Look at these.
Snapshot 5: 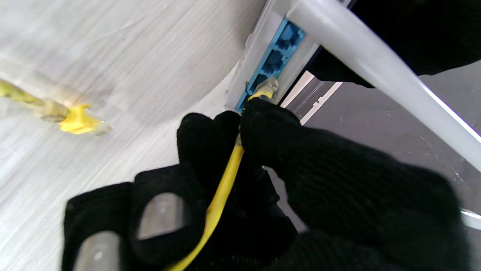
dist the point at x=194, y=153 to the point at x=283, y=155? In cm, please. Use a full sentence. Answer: The segment joining the point at x=194, y=153 and the point at x=283, y=155 has a length of 4 cm.
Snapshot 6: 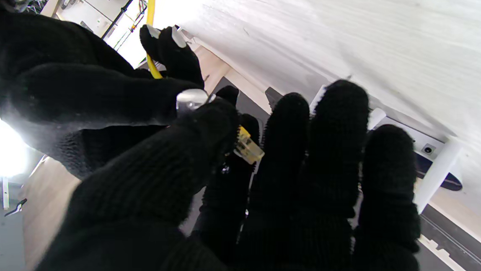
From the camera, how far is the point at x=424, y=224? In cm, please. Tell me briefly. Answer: The point at x=424, y=224 sits 39 cm from the camera.
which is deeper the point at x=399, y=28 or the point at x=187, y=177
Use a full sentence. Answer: Depth comparison of the point at x=399, y=28 and the point at x=187, y=177: the farther is the point at x=399, y=28.
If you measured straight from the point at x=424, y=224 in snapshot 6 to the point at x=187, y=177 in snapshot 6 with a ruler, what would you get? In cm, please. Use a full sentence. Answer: The estimated distance from the point at x=187, y=177 in snapshot 6 to the point at x=424, y=224 in snapshot 6 is 49 cm.
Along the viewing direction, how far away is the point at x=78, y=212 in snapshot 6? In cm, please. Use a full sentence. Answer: From where the picture was taken, the point at x=78, y=212 in snapshot 6 is about 5 cm away.
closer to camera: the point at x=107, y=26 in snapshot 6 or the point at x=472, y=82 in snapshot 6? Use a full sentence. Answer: From the camera's viewpoint, the closer of the point at x=107, y=26 in snapshot 6 and the point at x=472, y=82 in snapshot 6 is the point at x=472, y=82 in snapshot 6.
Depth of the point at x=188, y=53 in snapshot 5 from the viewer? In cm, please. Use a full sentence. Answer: The distance from the camera to the point at x=188, y=53 in snapshot 5 is 15 cm.
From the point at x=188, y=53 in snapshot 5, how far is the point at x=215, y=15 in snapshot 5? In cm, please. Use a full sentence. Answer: The vector from the point at x=188, y=53 in snapshot 5 to the point at x=215, y=15 in snapshot 5 has a length of 3 cm.
